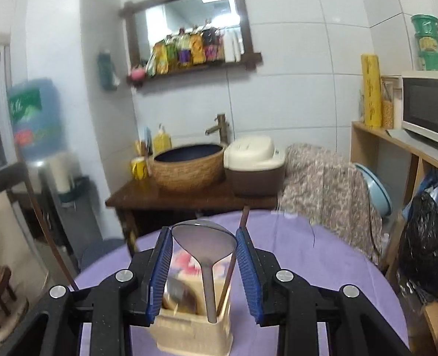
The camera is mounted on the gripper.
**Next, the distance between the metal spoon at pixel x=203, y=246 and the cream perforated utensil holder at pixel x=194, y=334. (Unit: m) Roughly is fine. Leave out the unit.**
0.23

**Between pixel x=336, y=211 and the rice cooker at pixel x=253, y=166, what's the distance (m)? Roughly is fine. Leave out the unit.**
0.39

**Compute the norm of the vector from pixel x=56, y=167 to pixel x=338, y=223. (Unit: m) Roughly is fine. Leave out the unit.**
1.20

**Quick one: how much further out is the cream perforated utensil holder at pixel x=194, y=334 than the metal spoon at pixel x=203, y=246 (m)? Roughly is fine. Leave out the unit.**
0.14

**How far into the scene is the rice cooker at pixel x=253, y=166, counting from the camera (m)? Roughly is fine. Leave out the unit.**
0.79

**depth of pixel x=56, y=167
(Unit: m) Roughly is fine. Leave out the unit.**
0.80

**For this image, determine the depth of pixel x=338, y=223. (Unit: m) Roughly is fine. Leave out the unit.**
0.81

